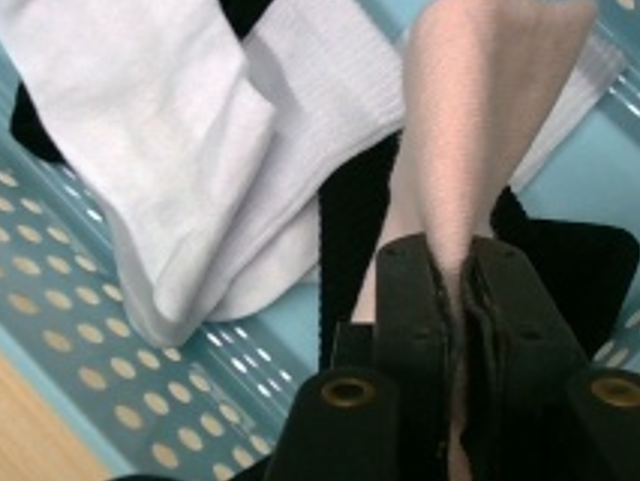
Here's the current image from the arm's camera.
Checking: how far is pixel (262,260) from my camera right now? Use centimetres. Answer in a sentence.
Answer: The estimated depth of pixel (262,260) from the camera is 23.6 cm.
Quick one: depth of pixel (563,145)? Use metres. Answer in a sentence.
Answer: From the viewpoint of this photo, pixel (563,145) is 0.229 m away.
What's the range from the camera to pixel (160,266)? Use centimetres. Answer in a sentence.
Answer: From the lens, pixel (160,266) is about 22.6 cm away.
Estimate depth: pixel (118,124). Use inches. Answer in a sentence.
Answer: In this image, the depth of pixel (118,124) is roughly 9.7 in.
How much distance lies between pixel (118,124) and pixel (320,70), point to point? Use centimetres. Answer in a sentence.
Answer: A straight line from pixel (118,124) to pixel (320,70) would be 7.7 cm long.
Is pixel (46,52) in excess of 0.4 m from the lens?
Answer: no
